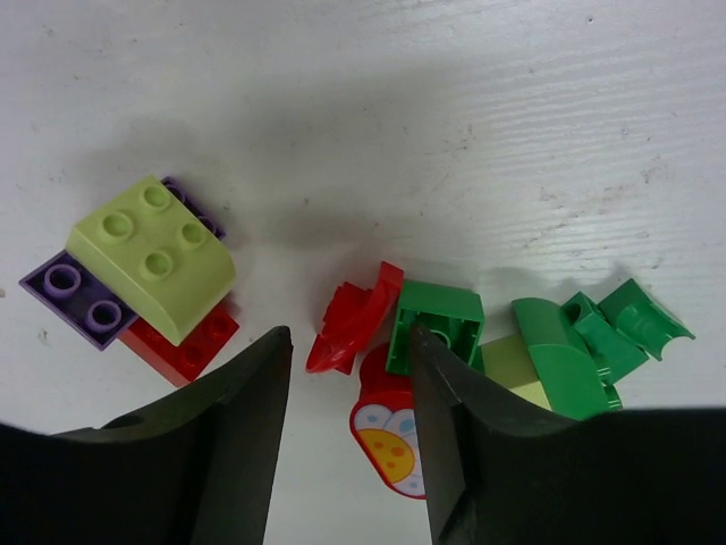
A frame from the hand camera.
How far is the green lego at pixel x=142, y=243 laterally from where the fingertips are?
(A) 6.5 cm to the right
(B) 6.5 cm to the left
(B) 6.5 cm to the left
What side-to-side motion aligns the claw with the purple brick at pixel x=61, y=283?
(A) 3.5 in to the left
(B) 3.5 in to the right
(A) 3.5 in to the left
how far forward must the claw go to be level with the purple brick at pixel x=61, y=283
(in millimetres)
7 mm.
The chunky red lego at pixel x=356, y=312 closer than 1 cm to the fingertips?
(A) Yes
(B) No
(B) No
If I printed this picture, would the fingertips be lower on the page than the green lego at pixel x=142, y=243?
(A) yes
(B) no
(A) yes
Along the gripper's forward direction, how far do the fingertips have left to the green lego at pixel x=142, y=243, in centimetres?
1.7 cm.
